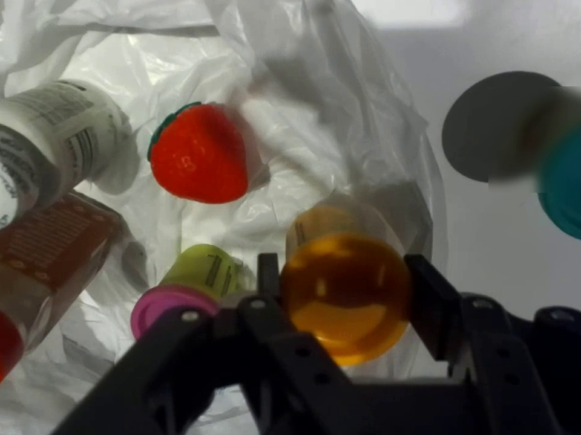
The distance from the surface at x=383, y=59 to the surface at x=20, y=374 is 11 in.
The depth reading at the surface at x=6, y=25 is 7 in.
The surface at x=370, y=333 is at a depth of 6 in.
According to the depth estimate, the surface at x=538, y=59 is 8 in from the camera.
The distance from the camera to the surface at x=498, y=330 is 5 in.
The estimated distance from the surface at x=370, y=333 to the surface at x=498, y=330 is 2 in.
